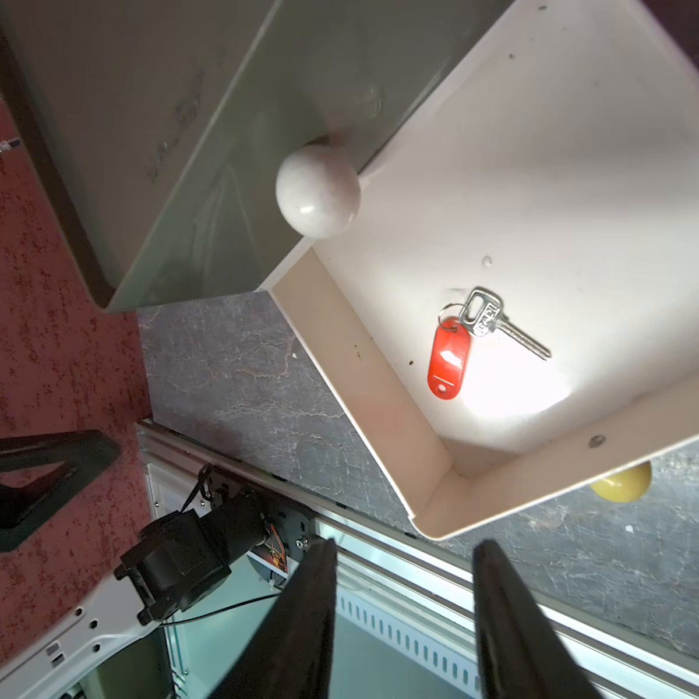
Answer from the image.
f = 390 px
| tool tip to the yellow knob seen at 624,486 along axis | 7 centimetres |
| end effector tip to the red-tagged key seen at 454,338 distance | 15 centimetres |
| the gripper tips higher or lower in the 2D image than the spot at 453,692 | higher |
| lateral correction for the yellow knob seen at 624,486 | right |
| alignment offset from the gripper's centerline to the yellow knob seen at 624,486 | right: 10 centimetres, down: 4 centimetres |
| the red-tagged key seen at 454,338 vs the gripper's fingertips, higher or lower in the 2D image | higher |
